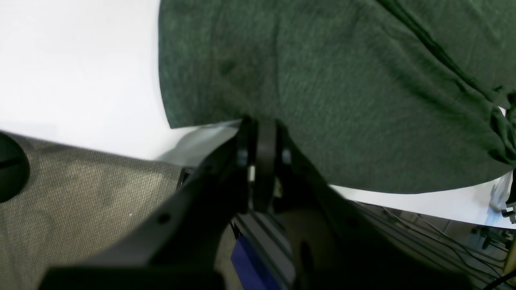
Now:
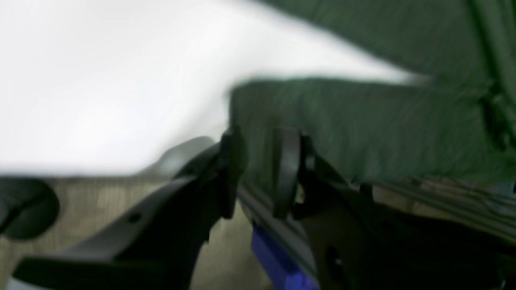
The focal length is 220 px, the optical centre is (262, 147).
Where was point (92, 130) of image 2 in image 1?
[111, 100]
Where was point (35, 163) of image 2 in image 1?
[32, 122]
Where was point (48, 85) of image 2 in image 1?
[77, 36]
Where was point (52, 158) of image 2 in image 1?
[54, 120]
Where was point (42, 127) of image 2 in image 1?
[54, 82]
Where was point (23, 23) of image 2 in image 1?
out of view
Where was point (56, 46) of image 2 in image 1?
out of view
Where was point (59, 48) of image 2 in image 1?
out of view
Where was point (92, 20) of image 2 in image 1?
out of view
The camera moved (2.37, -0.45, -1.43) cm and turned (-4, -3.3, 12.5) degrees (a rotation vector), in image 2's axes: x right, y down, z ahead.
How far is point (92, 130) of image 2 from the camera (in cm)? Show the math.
Same point in image 1: (111, 100)
Lens distortion: small
Corrected for the turn = (111, 100) rotated by (4, 3.3, -12.5) degrees = (119, 118)
Parallax in x = 119 − 92 = 27 px
Pixels from centre = 119 − 262 = -143 px
Depth = (focal length × move right − pixels from centre × move ahead) ÷ parallax = (220 × 2.37 − (-143) × (-1.43)) ÷ 27 = (521.4 − 204.49) ÷ 27 = 316.91 ÷ 27 = 11.7 cm
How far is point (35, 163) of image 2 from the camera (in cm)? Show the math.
Same point in image 1: (32, 122)
Lens distortion: small
Corrected for the turn = (32, 122) rotated by (4, 3.3, -12.5) degrees = (55, 155)
Parallax in x = 55 − 35 = 20 px
Pixels from centre = 55 − 262 = -207 px
Depth = (focal length × move right − pixels from centre × move ahead) ÷ parallax = (220 × 2.37 − (-207) × (-1.43)) ÷ 20 = (521.4 − 296.01) ÷ 20 = 225.39 ÷ 20 = 11.3 cm
